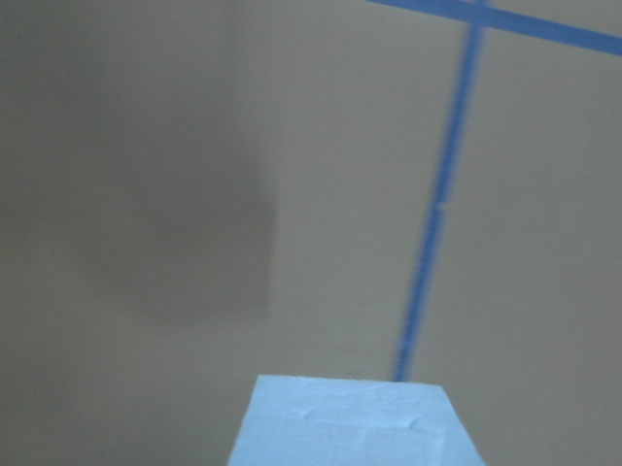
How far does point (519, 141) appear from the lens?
0.842 feet

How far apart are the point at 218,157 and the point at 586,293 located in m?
0.241

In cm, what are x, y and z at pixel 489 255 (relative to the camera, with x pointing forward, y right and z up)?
(26.6, 10.5, -1.2)

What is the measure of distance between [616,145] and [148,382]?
0.995ft

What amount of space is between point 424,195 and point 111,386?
19.8 cm

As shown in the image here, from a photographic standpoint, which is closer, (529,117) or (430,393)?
(430,393)

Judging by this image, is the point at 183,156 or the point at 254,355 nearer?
the point at 183,156

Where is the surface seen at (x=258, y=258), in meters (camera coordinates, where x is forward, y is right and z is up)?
(0.238, -0.028, -0.013)

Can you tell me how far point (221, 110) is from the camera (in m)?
0.222

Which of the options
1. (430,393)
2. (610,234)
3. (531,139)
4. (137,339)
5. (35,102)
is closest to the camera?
(430,393)

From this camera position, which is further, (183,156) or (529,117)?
(529,117)

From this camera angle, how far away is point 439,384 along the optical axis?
0.277 m

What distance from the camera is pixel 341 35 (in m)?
0.226

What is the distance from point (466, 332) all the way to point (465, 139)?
115mm

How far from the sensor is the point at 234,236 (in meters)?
0.234

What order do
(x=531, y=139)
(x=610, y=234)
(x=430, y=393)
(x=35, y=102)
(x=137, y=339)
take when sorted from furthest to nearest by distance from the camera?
1. (x=610, y=234)
2. (x=531, y=139)
3. (x=137, y=339)
4. (x=35, y=102)
5. (x=430, y=393)

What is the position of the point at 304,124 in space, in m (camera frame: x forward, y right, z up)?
(0.231, -0.003, 0.056)

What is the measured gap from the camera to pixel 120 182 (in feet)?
0.719

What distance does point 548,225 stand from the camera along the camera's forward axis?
27.1 centimetres

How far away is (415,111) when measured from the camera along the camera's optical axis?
24.1 centimetres

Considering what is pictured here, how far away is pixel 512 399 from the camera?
0.953ft

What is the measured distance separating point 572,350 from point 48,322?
310 millimetres

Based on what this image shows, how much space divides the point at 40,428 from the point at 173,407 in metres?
0.068
